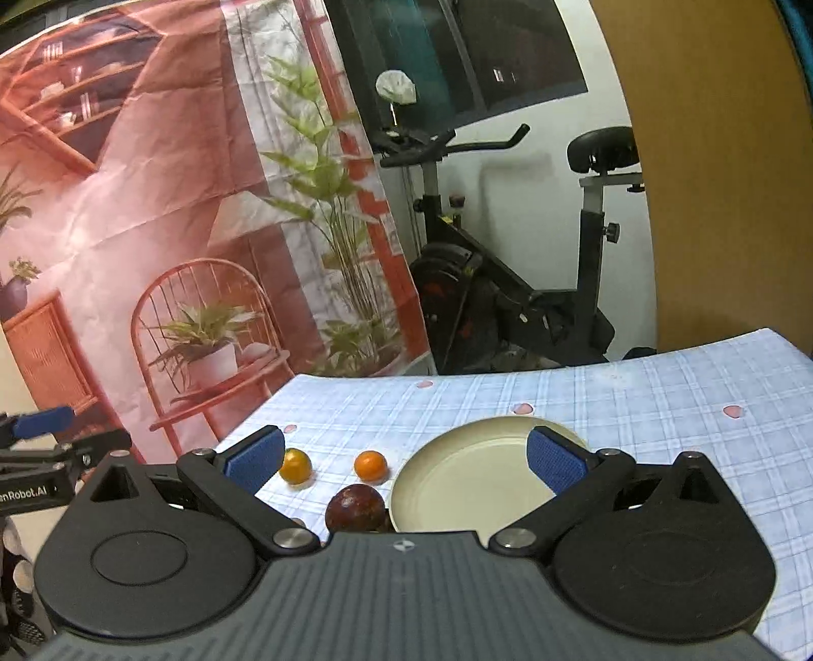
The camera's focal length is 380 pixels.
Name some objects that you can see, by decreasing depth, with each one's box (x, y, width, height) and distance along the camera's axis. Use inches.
1. black exercise bike: [371, 124, 273, 250]; 50.2 in
2. small orange fruit: [279, 448, 33, 37]; 16.5 in
3. small orange fruit: [354, 450, 34, 33]; 15.7 in
4. beige round plate: [389, 415, 197, 130]; 14.2 in
5. dark purple round fruit: [325, 484, 61, 48]; 12.0 in

